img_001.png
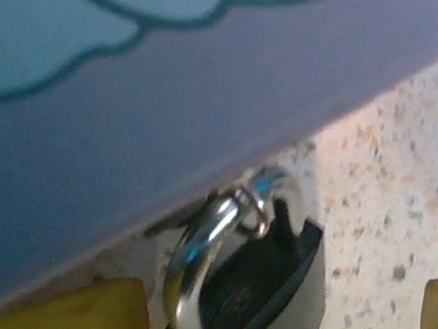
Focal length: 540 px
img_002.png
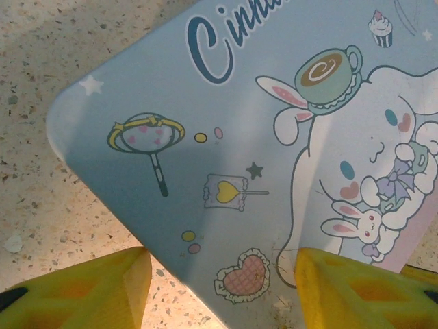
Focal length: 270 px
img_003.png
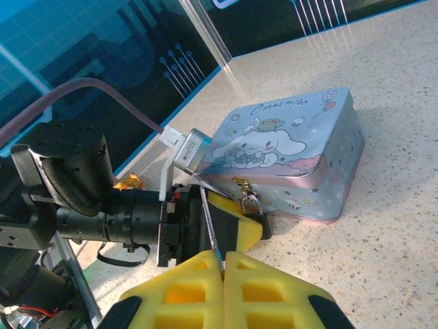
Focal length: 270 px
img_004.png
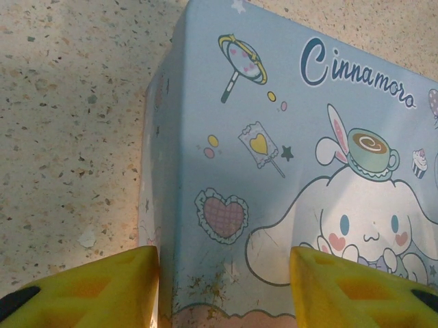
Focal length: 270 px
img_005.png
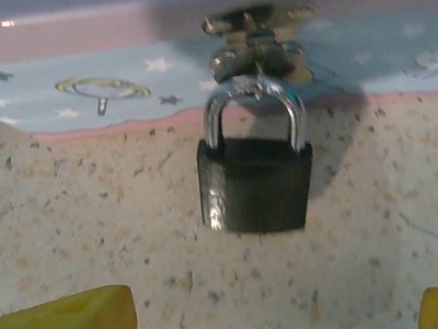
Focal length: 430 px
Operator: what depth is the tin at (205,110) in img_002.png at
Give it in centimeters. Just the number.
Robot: 8.6
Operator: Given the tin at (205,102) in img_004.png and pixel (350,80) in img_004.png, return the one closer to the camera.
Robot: tin at (205,102) in img_004.png
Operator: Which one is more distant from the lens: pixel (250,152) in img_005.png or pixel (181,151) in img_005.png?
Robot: pixel (181,151) in img_005.png
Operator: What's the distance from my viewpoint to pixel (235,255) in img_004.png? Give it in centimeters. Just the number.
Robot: 8.7
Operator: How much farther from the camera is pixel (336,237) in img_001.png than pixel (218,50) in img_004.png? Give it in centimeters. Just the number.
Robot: 3.0
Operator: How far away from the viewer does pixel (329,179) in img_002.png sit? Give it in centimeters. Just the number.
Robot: 10.1
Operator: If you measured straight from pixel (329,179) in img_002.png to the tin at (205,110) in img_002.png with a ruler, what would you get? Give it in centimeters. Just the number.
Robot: 5.4
